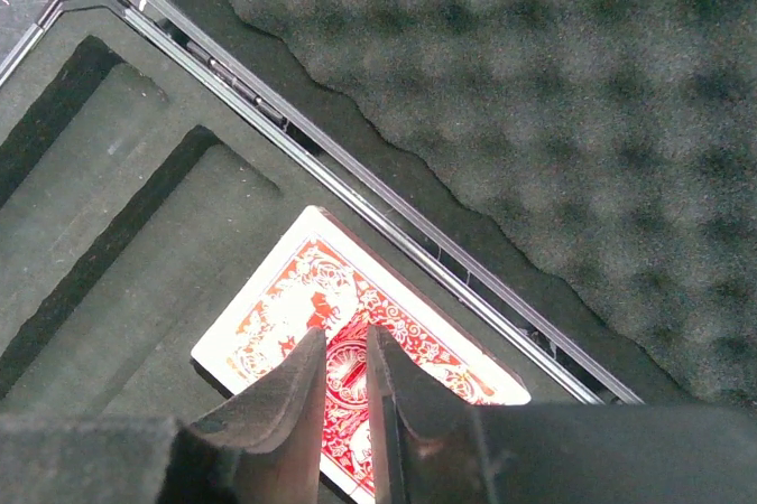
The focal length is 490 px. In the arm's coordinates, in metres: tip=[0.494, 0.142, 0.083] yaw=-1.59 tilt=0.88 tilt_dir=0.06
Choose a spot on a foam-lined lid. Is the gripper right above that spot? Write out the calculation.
Foam-lined lid: at (605, 136)
Going straight down, the gripper lands at: (346, 335)
Error right in the picture ≈ 0.074 m
Error up in the picture ≈ 0.057 m
Picture right, in the arm's axes = (cos(yaw), sin(yaw)) = (cos(-1.59), sin(-1.59)) = (-0.019, -1.000)
Picture up, in the arm's axes = (-sin(yaw), cos(yaw)) = (1.000, -0.019)
Move = error right * picture right + error up * picture up = 0.074 * (-0.019, -1.000) + 0.057 * (1.000, -0.019) = (0.056, -0.075) m
New position = tip + move = (0.494, 0.142) + (0.056, -0.075) = (0.550, 0.067) m
Length of the move = sqrt(0.056^2 + (-0.075)^2) = 0.094 m
Lined up (within 0.02 m)? 0.094 >= 0.02, so no
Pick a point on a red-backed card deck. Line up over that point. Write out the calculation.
Red-backed card deck: at (285, 297)
Going straight down, the gripper lands at: (346, 335)
Error right in the picture ≈ -0.019 m
Error up in the picture ≈ 0.012 m
Picture right, in the arm's axes = (cos(yaw), sin(yaw)) = (cos(-1.59), sin(-1.59)) = (-0.019, -1.000)
Picture up, in the arm's axes = (-sin(yaw), cos(yaw)) = (1.000, -0.019)
Move = error right * picture right + error up * picture up = -0.019 * (-0.019, -1.000) + 0.012 * (1.000, -0.019) = (0.012, 0.019) m
New position = tip + move = (0.494, 0.142) + (0.012, 0.019) = (0.506, 0.161) m
Length of the move = sqrt(0.012^2 + 0.019^2) = 0.022 m
Lined up before moving (within 0.02 m)? 0.022 >= 0.02, so no
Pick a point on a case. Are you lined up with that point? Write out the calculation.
Case: at (100, 258)
Going straight down, the gripper lands at: (346, 335)
Error right in the picture ≈ -0.094 m
Error up in the picture ≈ 0.025 m
Picture right, in the arm's axes = (cos(yaw), sin(yaw)) = (cos(-1.59), sin(-1.59)) = (-0.019, -1.000)
Picture up, in the arm's axes = (-sin(yaw), cos(yaw)) = (1.000, -0.019)
Move = error right * picture right + error up * picture up = -0.094 * (-0.019, -1.000) + 0.025 * (1.000, -0.019) = (0.027, 0.094) m
New position = tip + move = (0.494, 0.142) + (0.027, 0.094) = (0.521, 0.236) m
Length of the move = sqrt(0.027^2 + 0.094^2) = 0.098 m
Lined up (within 0.02 m)? 0.098 >= 0.02, so no
